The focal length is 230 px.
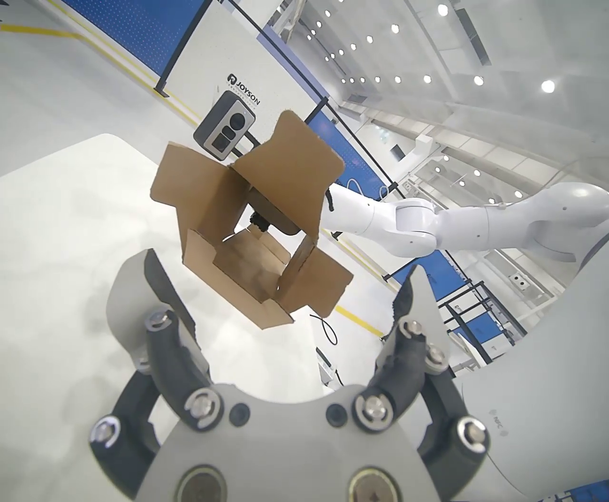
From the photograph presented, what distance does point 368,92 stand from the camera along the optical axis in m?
5.967

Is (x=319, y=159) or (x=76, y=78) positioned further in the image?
(x=76, y=78)

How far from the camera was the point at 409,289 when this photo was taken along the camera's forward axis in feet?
0.337

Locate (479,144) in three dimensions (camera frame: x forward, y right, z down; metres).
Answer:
(4.453, 3.882, -2.288)

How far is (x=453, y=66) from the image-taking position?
378.5cm

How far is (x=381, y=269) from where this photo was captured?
423.4 cm

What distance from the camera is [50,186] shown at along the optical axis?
293mm

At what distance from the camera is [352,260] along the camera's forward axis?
3.580 metres

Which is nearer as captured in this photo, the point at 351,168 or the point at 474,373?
the point at 474,373

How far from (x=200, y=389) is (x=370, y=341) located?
2471 mm

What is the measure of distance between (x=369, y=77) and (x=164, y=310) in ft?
23.739

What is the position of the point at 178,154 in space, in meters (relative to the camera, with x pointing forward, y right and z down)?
(0.129, -0.065, -0.058)

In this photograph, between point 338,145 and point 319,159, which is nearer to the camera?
point 319,159

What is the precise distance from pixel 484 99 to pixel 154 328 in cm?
593.7

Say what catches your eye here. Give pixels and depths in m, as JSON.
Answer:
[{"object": "carton", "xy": [285, 184], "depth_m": 0.124}]

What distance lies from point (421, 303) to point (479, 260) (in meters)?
5.584

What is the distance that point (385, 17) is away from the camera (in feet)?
13.073

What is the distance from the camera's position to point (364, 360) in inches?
75.44
